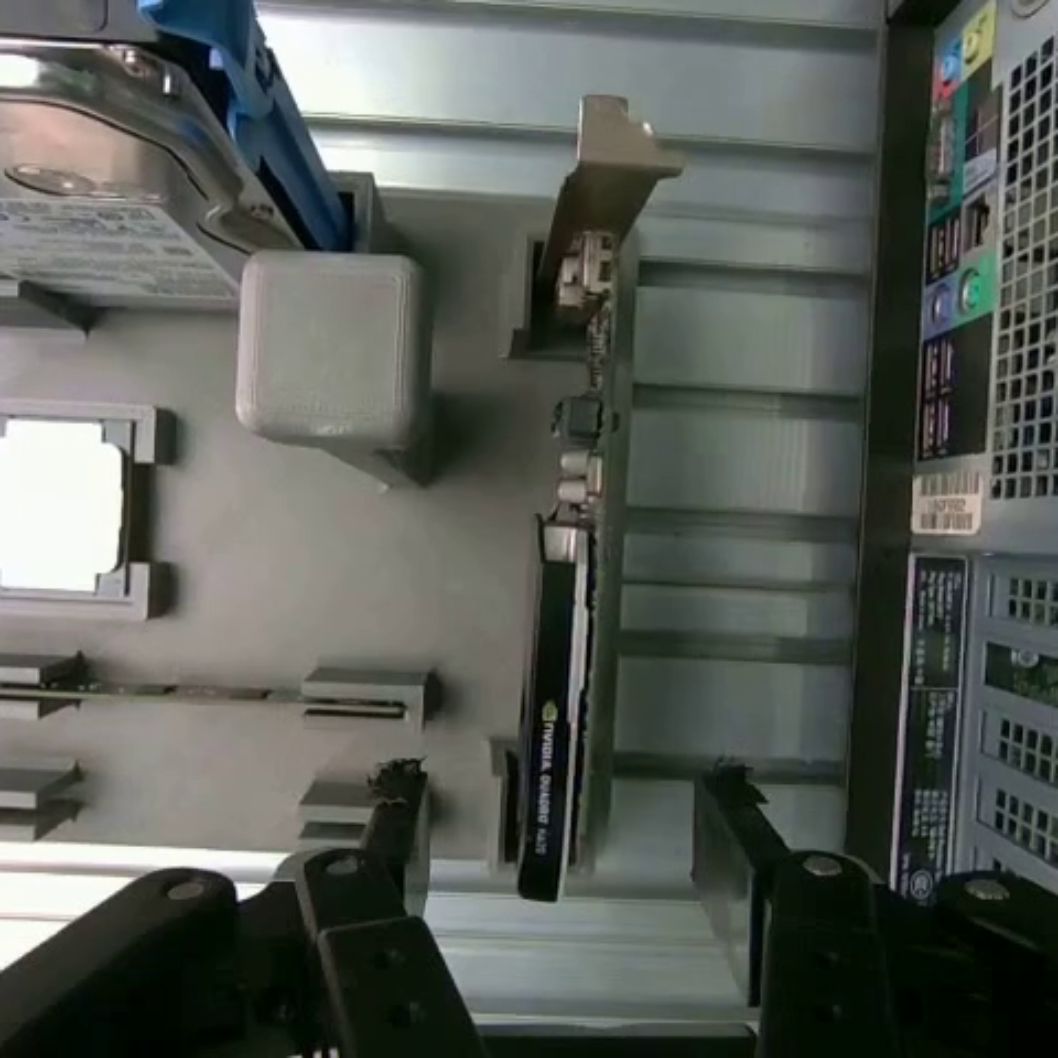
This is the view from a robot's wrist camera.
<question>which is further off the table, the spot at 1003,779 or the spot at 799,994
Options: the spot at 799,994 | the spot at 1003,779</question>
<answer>the spot at 799,994</answer>
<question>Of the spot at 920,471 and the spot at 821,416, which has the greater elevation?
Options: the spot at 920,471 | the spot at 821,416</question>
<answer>the spot at 920,471</answer>
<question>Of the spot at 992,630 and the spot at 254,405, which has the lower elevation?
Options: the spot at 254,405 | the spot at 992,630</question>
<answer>the spot at 992,630</answer>
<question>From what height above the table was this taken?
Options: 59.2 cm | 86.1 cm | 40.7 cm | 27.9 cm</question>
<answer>27.9 cm</answer>
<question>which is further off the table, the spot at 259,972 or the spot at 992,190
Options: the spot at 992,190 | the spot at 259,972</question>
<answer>the spot at 259,972</answer>
